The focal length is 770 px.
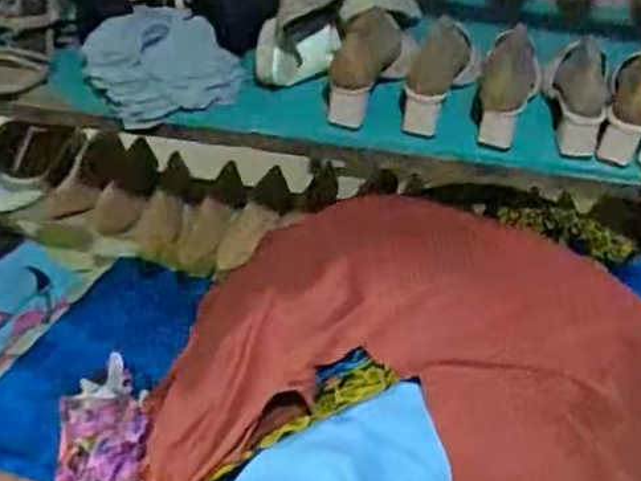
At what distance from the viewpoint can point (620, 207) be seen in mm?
1319

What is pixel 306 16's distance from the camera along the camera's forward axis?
995mm

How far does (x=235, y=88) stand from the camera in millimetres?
1057

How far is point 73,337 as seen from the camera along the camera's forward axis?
1.505m

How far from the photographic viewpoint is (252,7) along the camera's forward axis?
3.714ft

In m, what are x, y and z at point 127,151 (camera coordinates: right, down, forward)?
(-0.364, -0.167, 1.524)

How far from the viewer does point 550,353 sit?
95.5 centimetres

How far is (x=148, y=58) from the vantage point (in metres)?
1.053

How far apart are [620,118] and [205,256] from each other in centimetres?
81.1

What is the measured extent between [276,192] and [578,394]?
834mm

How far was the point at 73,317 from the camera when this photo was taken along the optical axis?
1.537 meters

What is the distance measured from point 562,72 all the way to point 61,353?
102.1cm

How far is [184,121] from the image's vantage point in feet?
3.483

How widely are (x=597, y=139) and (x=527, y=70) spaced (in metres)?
0.128

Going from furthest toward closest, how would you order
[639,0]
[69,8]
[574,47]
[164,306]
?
[164,306] → [639,0] → [69,8] → [574,47]

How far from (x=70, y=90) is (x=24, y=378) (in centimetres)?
61.5

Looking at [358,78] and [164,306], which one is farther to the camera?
[164,306]

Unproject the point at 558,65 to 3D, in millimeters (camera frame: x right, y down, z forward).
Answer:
(323, -237, 1043)

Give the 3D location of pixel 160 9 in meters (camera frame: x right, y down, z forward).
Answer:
(-0.219, -0.319, 1.119)

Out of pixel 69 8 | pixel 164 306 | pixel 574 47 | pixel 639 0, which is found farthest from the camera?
pixel 164 306

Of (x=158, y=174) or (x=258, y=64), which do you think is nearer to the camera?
(x=258, y=64)

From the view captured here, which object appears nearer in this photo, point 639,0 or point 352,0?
point 352,0

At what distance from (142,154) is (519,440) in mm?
998
